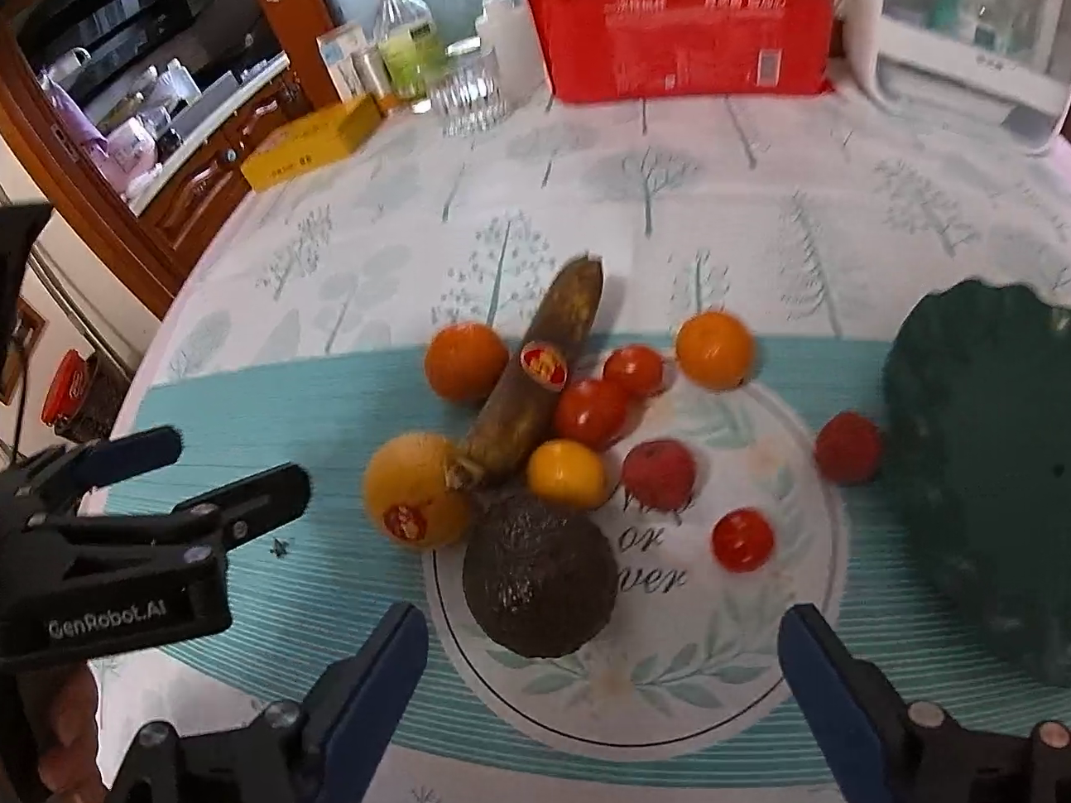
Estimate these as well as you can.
Q1. which is nearer, the green plate at pixel (1030, 473) or the dark rough avocado at pixel (539, 567)
A1. It's the dark rough avocado.

Q2. In this image, is the browned banana at pixel (511, 425) narrower than 44 mm? Write 1 for yes and 0 for no.
A2. 1

Q3. is the dark rough avocado at pixel (539, 567) thinner than 30 mm across
Write 1 for yes and 0 for no.
A3. 0

Q4. If I drew a straight line from the browned banana at pixel (511, 425) to the dark rough avocado at pixel (539, 567), how long would it be? (in mm)
A4. Around 73 mm, point to point.

Q5. What distance separates the green plate at pixel (1030, 473) from the orange at pixel (465, 362)? (in mm)
A5. Just about 313 mm.

